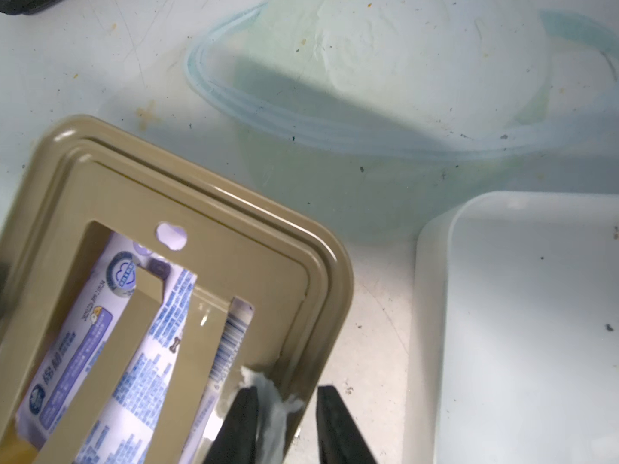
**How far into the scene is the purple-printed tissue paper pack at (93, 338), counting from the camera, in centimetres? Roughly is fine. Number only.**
11

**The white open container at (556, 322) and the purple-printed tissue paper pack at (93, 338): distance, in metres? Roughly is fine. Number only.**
0.23

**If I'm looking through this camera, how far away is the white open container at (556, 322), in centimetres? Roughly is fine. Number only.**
18

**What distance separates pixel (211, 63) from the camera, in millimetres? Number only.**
218

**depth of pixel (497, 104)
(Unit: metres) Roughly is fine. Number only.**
0.19

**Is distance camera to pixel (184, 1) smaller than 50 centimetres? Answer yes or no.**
Yes.

